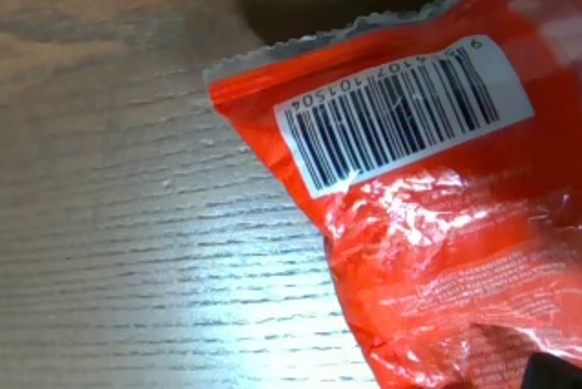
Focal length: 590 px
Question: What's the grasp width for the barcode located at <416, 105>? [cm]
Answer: approximately 2.0 cm

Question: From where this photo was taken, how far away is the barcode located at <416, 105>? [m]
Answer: approximately 0.113 m

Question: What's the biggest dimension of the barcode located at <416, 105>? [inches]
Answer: approximately 1.7 in

